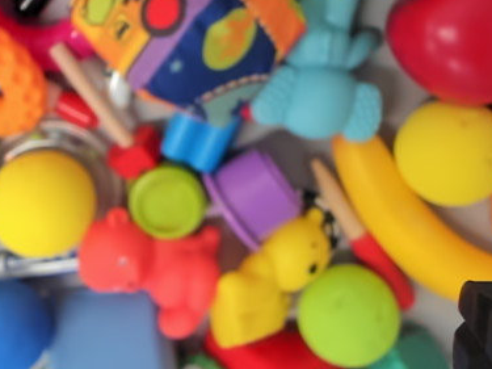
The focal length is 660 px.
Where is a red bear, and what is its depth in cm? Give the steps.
Position in the image: (121, 260)
Opposite edges: (79, 258), (215, 288)
Span in the image = sqrt((215 - 79)**2 + (288 - 258)**2) = 139 px
Physical span ~ 8.1 cm
Distance = focal length * physical span / span in the image = 660 * 8.1 / 139 = 38.5 cm
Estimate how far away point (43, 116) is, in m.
0.390
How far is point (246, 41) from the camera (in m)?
0.322
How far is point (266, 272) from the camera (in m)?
0.397
